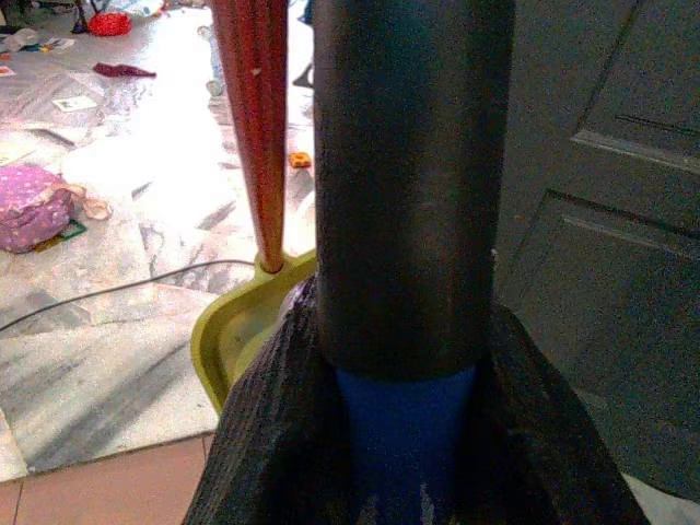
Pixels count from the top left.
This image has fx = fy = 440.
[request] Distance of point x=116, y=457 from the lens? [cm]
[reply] ~76.7 cm
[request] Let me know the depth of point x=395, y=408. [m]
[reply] ~0.061 m
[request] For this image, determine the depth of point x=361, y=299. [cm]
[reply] ~5.9 cm
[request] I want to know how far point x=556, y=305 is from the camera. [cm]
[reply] ~68.3 cm
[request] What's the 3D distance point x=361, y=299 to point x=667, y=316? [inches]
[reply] ~28.4 in
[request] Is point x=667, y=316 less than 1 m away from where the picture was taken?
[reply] yep
